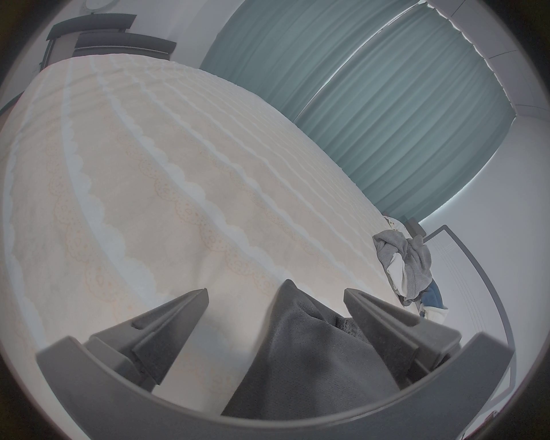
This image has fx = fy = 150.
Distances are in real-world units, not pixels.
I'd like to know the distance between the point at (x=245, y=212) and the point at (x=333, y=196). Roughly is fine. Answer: About 314 mm
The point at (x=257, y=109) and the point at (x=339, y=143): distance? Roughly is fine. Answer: About 1040 mm
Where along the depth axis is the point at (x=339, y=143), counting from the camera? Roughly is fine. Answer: About 1266 mm
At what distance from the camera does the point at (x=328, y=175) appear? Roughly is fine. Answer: About 539 mm
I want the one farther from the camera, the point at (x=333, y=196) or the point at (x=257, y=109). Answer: The point at (x=257, y=109)
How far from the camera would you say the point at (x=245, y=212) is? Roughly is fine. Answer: About 150 mm
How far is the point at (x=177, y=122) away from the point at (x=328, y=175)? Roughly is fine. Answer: About 512 mm
